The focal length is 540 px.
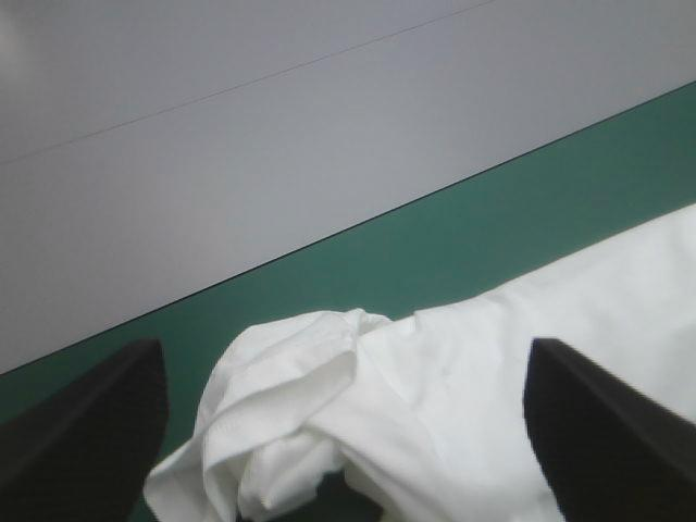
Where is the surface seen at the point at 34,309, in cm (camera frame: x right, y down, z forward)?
(-22.6, 5.5, 39.7)

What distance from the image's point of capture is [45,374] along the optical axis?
363mm

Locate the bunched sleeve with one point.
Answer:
[284, 413]

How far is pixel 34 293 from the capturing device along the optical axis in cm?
40.6

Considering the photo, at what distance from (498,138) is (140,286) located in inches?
12.51

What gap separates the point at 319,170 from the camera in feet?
1.502

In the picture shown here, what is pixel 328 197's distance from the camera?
443mm

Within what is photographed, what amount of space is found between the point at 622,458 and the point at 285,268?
13.38 inches

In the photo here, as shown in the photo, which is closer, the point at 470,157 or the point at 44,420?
the point at 44,420

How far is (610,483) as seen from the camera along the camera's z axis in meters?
0.087

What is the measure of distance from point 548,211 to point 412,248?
0.114m

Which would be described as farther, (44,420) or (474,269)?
(474,269)

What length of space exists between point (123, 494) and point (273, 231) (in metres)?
0.333

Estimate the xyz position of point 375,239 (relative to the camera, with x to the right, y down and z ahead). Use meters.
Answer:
(0.025, 0.004, 0.424)

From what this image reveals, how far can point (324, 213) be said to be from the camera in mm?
435

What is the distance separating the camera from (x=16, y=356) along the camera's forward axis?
373 millimetres

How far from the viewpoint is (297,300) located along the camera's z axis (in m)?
0.392
